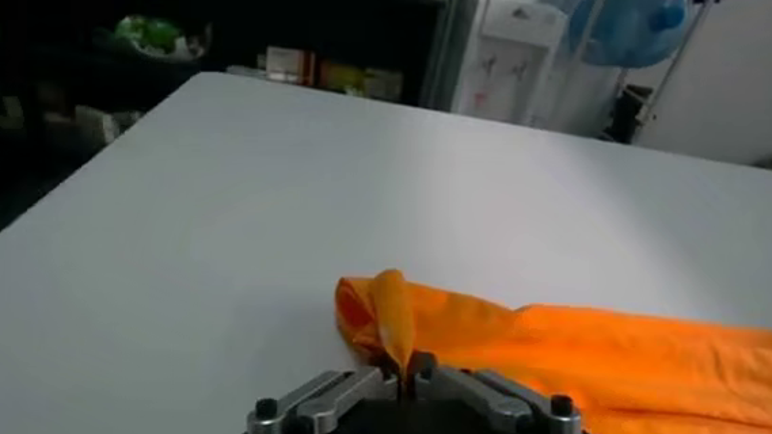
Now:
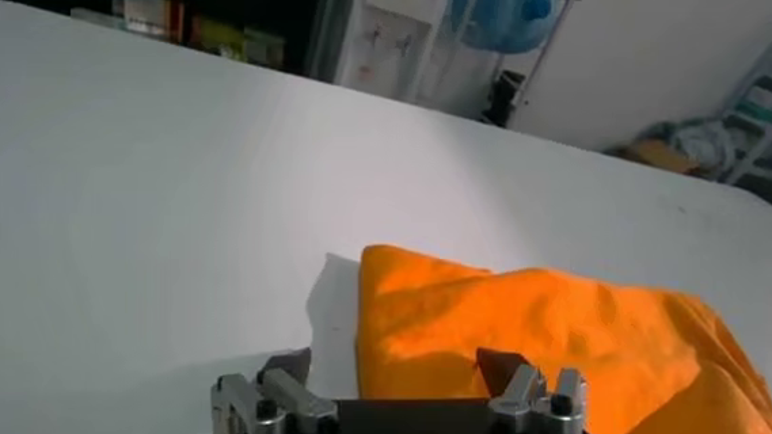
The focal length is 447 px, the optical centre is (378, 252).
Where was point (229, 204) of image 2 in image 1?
[397, 223]
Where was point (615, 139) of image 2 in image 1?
[766, 150]
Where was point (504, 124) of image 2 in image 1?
[629, 140]
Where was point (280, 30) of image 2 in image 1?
[398, 66]
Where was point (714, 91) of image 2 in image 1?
out of view
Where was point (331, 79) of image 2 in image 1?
[449, 108]
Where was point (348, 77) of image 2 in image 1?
[464, 105]
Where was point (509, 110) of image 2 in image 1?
[634, 126]
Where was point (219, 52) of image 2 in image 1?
[345, 91]
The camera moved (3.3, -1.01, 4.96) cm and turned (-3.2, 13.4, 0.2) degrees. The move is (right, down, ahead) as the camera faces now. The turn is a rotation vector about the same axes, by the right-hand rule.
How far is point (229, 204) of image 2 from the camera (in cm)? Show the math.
In image 1: (397, 223)
Lens distortion: small
Without the rotation = (397, 223) rotated by (3.2, -13.4, -0.2) degrees = (291, 197)
Shift in x = 291 - 229 = 62 px
Pixels from centre = 291 - 378 = -87 px
Depth = (focal length · move right - pixels from centre · move ahead) / shift = (447 · 3.3 - (-87) · 4.96) / 62 = (1475.1 - (-431.52)) / 62 = 1906.62 / 62 = 30.8 cm
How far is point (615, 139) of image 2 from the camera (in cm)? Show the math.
In image 1: (766, 150)
Lens distortion: small
Without the rotation = (766, 150) rotated by (3.2, -13.4, -0.2) degrees = (614, 140)
Shift in x = 614 - 615 = -1 px, too small to triangulate
Depth ≈ 234.1 cm
